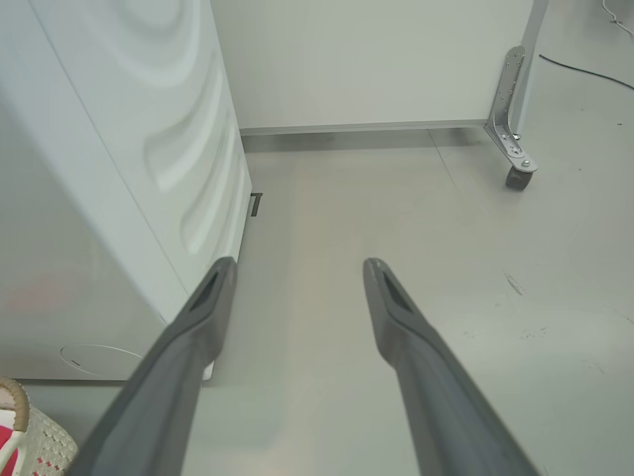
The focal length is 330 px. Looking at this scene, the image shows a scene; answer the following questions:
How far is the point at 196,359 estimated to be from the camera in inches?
2.87

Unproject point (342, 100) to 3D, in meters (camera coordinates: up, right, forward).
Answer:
(0.313, 0.056, 0.764)

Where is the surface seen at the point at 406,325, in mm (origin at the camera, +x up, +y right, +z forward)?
(-22, 23, 83)

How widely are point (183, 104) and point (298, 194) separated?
15.95 inches

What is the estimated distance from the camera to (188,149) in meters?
0.390

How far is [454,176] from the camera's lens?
2.534 feet

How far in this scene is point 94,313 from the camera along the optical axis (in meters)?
0.286

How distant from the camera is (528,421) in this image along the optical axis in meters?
0.383

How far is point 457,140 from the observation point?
0.893 m

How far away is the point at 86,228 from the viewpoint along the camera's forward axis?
0.216 m

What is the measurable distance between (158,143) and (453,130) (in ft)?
2.731

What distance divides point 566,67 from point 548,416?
4.463ft

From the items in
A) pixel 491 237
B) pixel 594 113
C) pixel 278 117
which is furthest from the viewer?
pixel 594 113

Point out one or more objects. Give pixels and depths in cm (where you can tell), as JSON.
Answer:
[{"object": "basket", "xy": [23, 404], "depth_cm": 26.5}, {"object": "castor wheel", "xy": [517, 178], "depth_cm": 70.0}, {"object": "cable", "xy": [624, 83]}, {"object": "washing machine", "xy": [61, 198], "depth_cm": 19.8}]

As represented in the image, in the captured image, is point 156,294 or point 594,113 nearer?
point 156,294

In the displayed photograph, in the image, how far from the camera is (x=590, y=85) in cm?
112.2

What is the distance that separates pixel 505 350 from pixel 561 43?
5.335 feet

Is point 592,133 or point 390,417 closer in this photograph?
point 390,417
